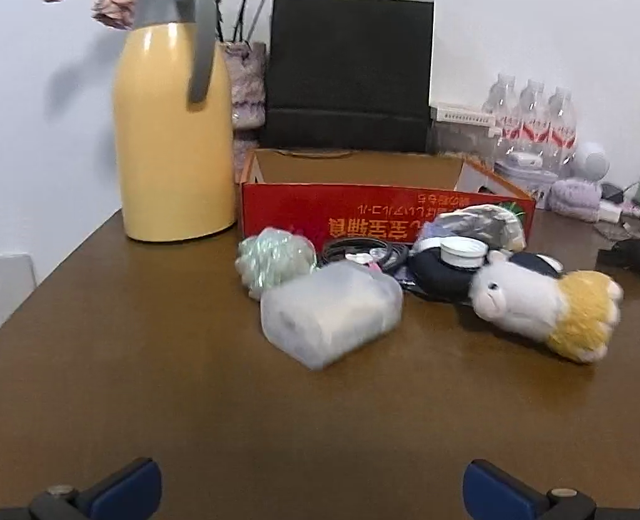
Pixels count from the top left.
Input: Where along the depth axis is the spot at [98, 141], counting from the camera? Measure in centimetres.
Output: 82.3 cm
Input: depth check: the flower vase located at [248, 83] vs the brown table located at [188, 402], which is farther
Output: the flower vase
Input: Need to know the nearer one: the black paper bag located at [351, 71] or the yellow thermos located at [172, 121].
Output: the yellow thermos
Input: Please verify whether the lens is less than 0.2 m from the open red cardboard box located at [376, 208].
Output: no
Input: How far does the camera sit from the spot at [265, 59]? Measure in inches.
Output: 27.4 in
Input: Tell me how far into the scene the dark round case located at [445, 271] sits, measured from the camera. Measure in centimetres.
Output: 39.1 cm
